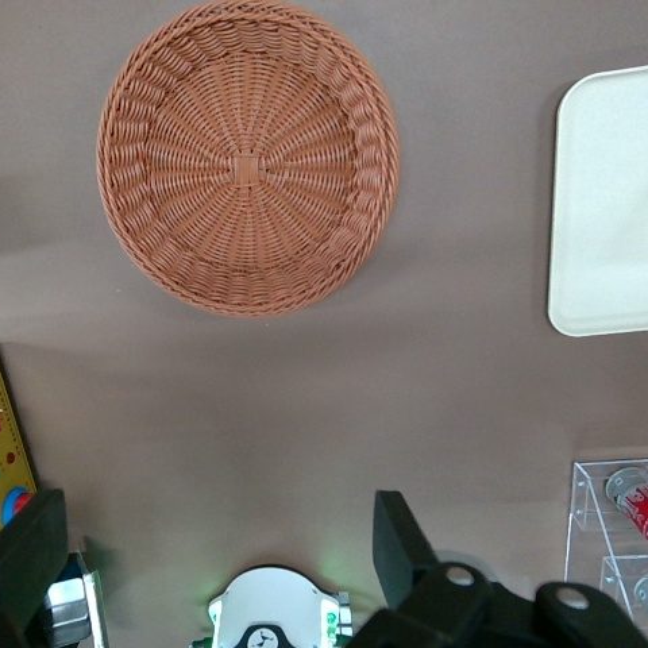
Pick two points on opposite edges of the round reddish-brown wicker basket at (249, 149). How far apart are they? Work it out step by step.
Real size ≈ 28.8 cm
Edge pixels: (97, 157), (397, 157)
Apparent size = 397 - 97 = 300 px
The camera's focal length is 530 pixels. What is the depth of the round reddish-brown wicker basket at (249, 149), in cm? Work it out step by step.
Depth = focal length × real size / apparent size = 530 × 28.8 / 300 = 50.9 cm
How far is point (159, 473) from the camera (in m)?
0.70
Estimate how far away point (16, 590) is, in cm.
11.8
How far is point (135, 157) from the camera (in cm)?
54.0
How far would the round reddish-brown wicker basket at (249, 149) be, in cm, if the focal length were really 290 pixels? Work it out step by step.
Depth = focal length × real size / apparent size = 290 × 28.8 / 300 = 27.8 cm
